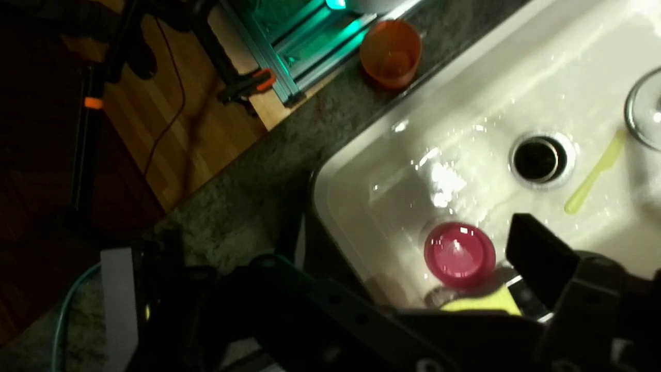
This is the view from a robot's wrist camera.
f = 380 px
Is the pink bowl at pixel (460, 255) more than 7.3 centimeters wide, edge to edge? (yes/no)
yes
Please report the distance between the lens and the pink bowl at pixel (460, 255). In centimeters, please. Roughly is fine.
approximately 73 centimeters
